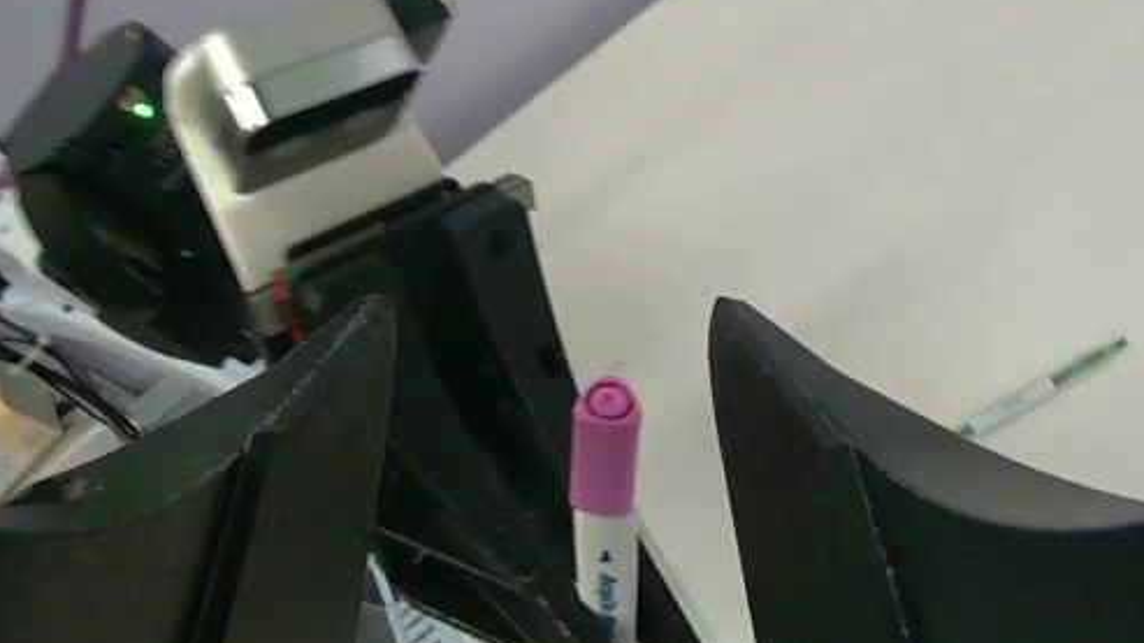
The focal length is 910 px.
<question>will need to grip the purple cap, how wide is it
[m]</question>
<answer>0.012 m</answer>
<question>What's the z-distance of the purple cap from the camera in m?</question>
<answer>0.170 m</answer>
